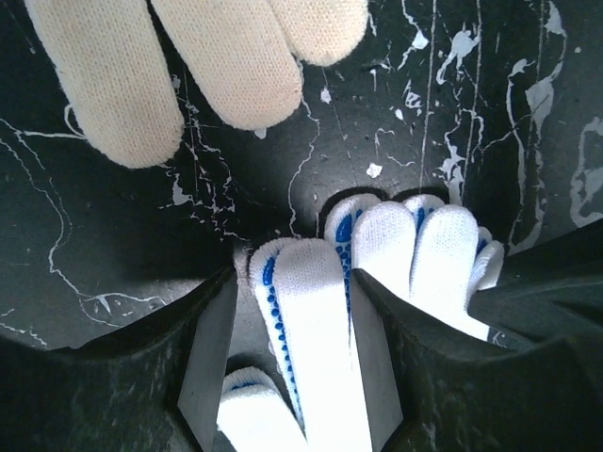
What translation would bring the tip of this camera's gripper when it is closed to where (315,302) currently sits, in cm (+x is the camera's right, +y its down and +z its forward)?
(0.9, 1.2, 0.3)

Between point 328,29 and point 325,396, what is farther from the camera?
point 325,396

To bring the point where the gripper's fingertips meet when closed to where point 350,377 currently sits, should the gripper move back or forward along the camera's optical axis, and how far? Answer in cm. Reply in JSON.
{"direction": "forward", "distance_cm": 2.8}

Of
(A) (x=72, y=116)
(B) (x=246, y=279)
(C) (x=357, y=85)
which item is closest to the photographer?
(A) (x=72, y=116)

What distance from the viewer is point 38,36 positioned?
0.104 metres

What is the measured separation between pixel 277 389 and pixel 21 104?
15.3 cm

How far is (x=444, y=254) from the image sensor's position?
15.9cm

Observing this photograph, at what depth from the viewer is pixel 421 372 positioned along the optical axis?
0.064 m

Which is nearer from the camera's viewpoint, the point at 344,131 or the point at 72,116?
the point at 72,116

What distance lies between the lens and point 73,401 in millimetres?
46

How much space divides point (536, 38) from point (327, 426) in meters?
0.197

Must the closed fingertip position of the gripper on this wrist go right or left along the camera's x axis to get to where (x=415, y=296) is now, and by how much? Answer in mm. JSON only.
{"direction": "right", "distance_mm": 55}

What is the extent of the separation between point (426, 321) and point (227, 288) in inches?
2.61

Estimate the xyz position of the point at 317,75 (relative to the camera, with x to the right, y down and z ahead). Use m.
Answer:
(0.008, -0.054, 0.129)

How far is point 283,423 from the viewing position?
0.179 m

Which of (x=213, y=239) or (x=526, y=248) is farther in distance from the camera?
(x=526, y=248)

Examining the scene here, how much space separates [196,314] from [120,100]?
0.069 meters

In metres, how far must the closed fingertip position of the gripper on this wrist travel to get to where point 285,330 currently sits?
0.028

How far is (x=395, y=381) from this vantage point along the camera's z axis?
7.8 centimetres

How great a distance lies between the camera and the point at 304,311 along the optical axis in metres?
0.153

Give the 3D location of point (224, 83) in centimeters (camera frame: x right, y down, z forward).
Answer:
(-2.2, -4.6, 11.7)

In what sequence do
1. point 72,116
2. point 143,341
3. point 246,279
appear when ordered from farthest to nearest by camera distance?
point 246,279, point 72,116, point 143,341

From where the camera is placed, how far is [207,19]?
0.107 meters

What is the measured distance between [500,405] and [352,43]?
116 millimetres

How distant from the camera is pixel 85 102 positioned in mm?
109

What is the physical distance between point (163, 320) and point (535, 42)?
17.0cm

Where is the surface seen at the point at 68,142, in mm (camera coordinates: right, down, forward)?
(-72, -28, 117)
